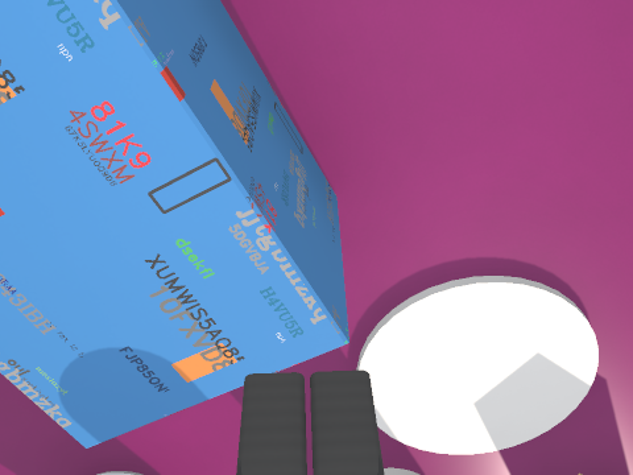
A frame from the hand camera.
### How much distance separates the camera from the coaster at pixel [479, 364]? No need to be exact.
About 242 millimeters from the camera.

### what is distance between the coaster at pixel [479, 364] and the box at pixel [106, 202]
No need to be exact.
I'd say 169 millimeters.

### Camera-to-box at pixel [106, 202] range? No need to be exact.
Approximately 123 millimeters.

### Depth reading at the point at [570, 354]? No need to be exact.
Close to 240 millimeters.

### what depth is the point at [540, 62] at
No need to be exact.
Approximately 182 millimeters.

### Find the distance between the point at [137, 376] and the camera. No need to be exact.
I'd say 150 millimeters.

